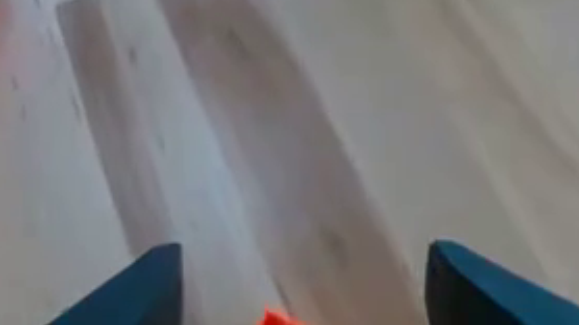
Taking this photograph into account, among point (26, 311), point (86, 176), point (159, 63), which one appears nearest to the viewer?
point (26, 311)

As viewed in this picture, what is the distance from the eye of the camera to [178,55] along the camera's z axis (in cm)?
27.3

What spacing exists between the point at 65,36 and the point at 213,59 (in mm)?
65

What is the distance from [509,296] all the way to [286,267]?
0.497ft

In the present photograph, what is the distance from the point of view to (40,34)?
27.9cm

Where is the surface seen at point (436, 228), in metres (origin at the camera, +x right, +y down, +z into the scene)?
(0.051, 0.023, 0.240)

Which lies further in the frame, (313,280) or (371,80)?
(371,80)

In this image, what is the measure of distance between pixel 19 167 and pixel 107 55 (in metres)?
0.059

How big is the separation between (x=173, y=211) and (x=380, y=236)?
0.074 meters

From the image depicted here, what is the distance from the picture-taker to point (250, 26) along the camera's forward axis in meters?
0.280

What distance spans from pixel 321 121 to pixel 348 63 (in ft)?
0.096

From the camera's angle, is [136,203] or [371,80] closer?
[136,203]

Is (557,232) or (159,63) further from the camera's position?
(159,63)

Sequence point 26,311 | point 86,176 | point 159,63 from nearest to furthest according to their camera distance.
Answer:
point 26,311 < point 86,176 < point 159,63

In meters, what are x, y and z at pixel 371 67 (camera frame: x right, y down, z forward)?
(0.032, -0.038, 0.270)

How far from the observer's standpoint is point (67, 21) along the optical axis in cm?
28.2

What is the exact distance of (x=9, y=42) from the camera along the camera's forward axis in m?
0.278

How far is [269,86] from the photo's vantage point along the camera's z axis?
10.48 inches

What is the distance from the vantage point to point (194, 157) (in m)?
0.252

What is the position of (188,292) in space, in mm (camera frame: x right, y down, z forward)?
(-35, 44, 229)

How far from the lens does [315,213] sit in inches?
9.54

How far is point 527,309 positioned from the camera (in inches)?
3.21

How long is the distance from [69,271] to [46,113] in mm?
67
